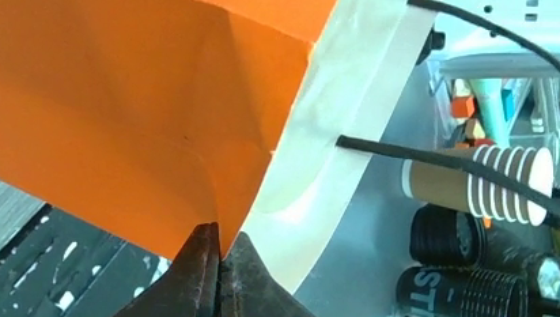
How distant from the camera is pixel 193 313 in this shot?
8.6cm

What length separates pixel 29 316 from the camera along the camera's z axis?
35.6 cm

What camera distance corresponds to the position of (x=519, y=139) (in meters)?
1.110

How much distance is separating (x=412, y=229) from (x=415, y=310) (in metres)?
0.109

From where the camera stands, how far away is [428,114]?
0.841m

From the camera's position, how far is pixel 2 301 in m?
0.341

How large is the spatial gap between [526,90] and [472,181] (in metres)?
0.613

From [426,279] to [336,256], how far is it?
0.559ft

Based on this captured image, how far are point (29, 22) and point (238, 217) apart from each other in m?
0.060

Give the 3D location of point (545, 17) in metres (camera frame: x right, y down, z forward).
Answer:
(0.187, -0.100, 0.434)

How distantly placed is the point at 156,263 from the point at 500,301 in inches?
17.98

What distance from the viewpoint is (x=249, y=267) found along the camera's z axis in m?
0.108

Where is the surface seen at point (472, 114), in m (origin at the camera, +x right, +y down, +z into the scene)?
(0.292, -0.067, 0.931)

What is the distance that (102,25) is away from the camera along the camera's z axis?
4.22 inches

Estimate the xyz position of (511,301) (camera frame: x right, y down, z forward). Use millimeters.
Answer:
(272, 169, 716)

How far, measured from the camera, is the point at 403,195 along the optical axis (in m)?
0.788

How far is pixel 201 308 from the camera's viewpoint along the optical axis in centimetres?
9.0

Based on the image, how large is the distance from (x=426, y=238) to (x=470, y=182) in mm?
116
